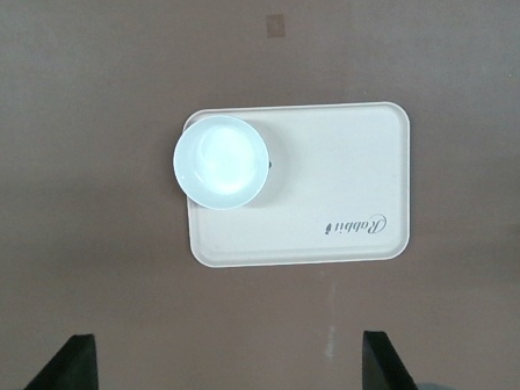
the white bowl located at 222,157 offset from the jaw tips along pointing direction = 43.9 centimetres
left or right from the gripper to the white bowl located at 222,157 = left
